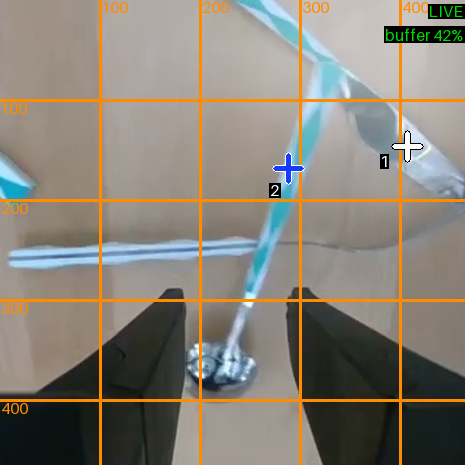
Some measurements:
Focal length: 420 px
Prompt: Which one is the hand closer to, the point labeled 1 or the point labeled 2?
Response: The point labeled 2

